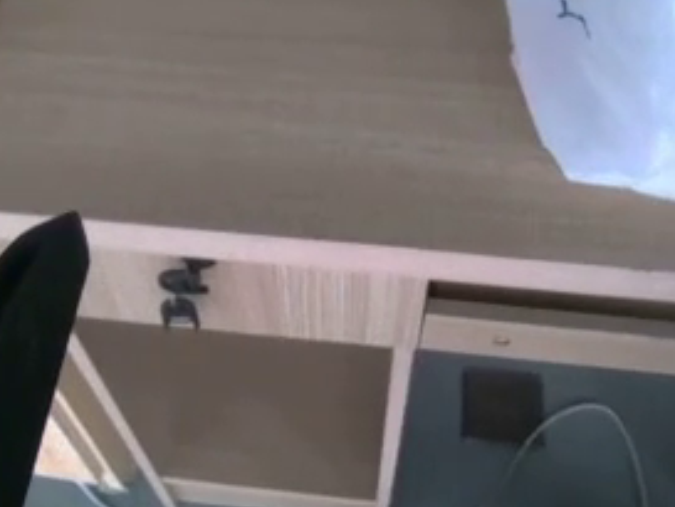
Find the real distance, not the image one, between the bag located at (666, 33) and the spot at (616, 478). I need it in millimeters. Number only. 854
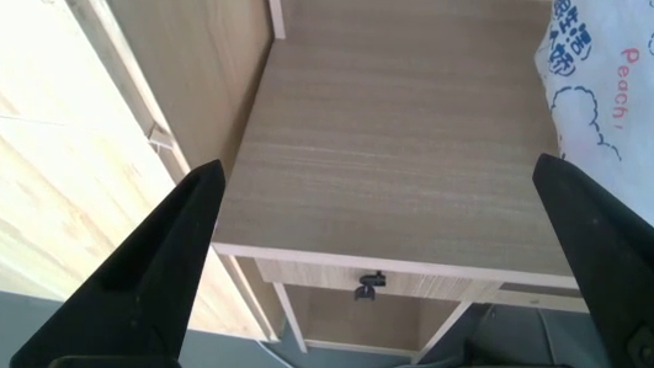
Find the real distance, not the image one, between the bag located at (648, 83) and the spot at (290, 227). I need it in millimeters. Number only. 358
